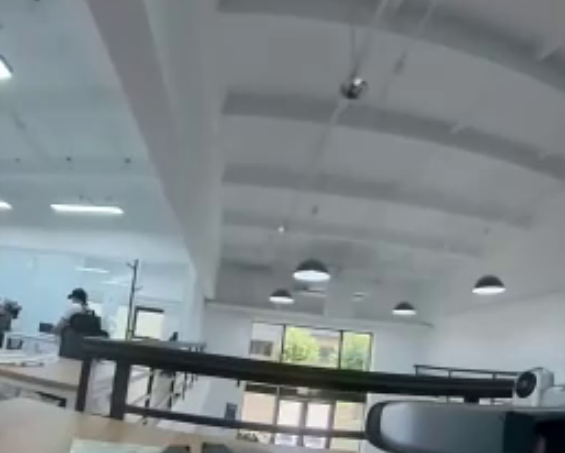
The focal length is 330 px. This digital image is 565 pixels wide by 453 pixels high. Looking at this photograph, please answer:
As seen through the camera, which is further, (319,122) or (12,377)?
(319,122)

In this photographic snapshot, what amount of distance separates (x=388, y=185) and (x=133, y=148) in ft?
12.67

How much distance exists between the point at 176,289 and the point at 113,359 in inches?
185.95

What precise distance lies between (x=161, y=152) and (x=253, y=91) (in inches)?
82.23

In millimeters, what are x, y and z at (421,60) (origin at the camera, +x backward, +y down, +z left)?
(-3188, -1614, -1385)

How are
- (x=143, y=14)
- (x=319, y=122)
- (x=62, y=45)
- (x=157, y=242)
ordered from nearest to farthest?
(x=143, y=14) → (x=62, y=45) → (x=319, y=122) → (x=157, y=242)

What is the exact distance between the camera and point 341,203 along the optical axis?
18.107 ft

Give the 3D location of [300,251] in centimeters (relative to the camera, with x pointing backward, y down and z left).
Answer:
(-659.0, 48.7, -35.0)

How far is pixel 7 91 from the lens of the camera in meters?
3.08

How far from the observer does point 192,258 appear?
4.39 metres

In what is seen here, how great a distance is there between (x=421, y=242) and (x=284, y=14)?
4944 millimetres

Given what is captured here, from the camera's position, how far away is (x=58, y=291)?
4.77 metres

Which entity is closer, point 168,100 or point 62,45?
point 168,100

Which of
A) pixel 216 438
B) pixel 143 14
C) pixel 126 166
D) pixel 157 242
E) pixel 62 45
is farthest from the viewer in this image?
pixel 157 242

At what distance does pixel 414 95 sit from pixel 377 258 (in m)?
3.80

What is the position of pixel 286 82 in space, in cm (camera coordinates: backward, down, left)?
(-358.8, -155.5, -8.8)

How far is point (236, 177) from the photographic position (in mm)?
5016

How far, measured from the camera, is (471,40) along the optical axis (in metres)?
2.73

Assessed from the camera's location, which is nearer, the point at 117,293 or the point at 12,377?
the point at 12,377

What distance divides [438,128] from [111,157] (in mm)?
4537

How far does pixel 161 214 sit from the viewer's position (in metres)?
5.53

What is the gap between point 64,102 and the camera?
3.46m

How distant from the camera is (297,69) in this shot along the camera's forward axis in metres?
3.41
